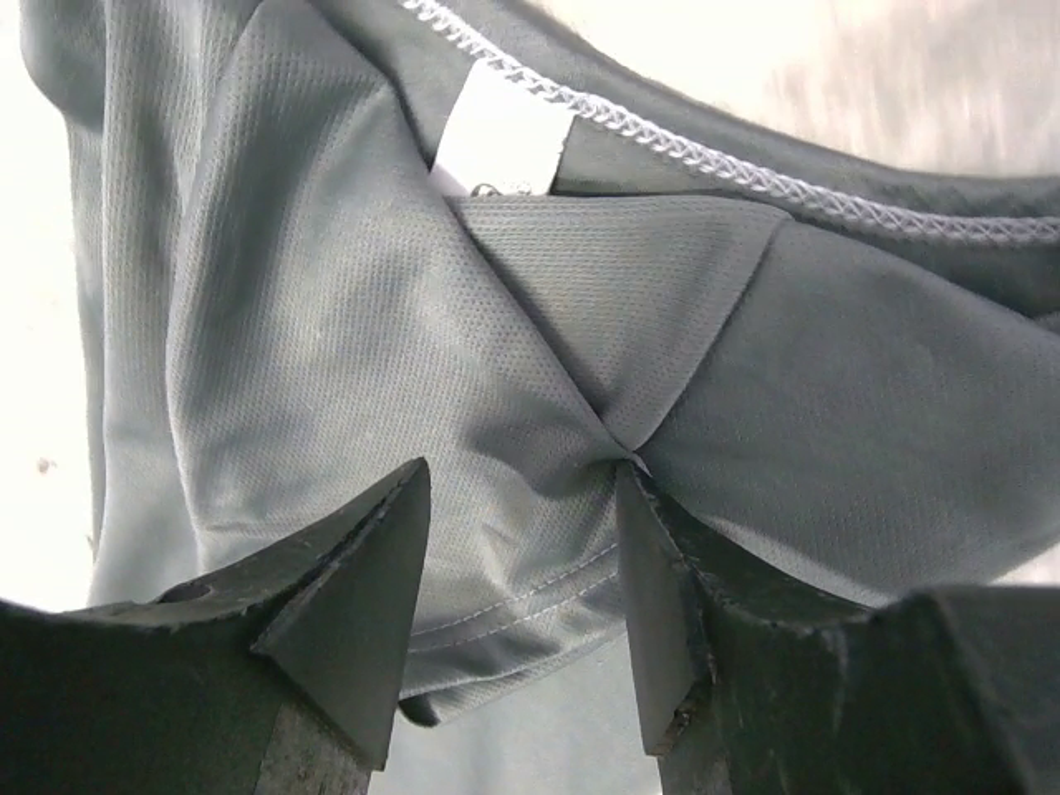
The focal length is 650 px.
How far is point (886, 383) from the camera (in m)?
0.12
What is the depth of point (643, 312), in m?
0.13
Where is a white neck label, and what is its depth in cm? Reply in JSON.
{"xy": [497, 133], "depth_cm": 12.4}
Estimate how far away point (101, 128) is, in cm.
15.2
